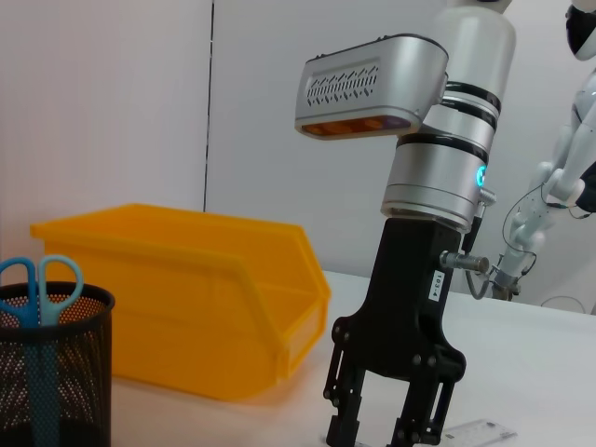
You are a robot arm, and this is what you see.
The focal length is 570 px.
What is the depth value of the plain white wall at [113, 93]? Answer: 25.4 inches.
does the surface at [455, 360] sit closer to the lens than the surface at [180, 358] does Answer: Yes.
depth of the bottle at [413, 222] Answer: The camera can't see the bottle from here.
